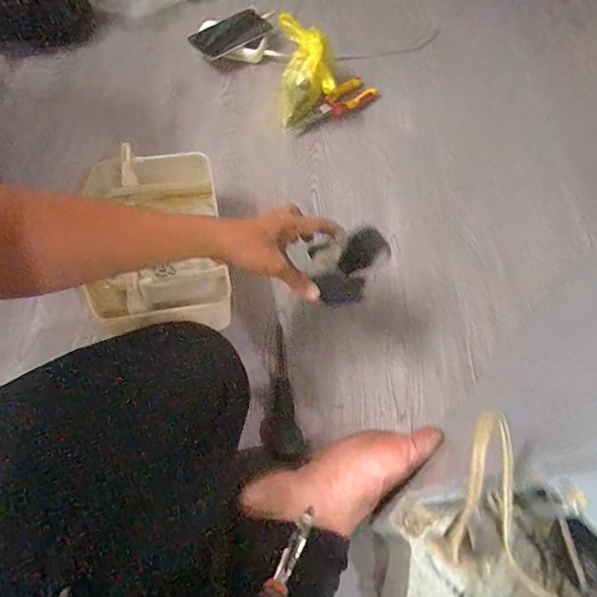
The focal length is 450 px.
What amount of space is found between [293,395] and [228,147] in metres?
0.438

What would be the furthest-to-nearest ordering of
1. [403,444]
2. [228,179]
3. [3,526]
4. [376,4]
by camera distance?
[376,4], [228,179], [403,444], [3,526]

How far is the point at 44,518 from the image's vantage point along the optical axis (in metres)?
0.410

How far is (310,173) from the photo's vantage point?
2.468 feet

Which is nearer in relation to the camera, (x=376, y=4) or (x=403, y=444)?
(x=403, y=444)

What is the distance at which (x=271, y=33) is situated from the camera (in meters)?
0.848

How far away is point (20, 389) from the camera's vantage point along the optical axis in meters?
0.424

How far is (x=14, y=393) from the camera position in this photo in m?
0.420

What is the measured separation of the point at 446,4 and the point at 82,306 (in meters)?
0.996

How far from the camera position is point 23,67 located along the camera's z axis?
879 millimetres

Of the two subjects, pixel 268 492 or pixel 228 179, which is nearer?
pixel 268 492

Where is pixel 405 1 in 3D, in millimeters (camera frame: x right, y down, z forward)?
(237, -662, 989)

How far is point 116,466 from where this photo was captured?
44.5cm

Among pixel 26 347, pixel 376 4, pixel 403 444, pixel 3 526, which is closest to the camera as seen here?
pixel 3 526

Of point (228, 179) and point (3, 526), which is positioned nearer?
point (3, 526)

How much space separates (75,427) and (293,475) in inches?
8.68

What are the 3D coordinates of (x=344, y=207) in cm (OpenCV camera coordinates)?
(7.6, -15.5, 76.3)

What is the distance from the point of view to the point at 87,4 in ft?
2.722

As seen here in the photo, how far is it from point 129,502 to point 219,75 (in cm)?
72.2

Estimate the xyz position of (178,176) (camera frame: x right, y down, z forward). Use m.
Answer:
(-0.163, -0.165, 0.601)

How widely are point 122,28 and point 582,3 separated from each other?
98.3 centimetres

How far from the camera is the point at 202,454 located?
46.9cm

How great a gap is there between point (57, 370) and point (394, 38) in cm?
93.3
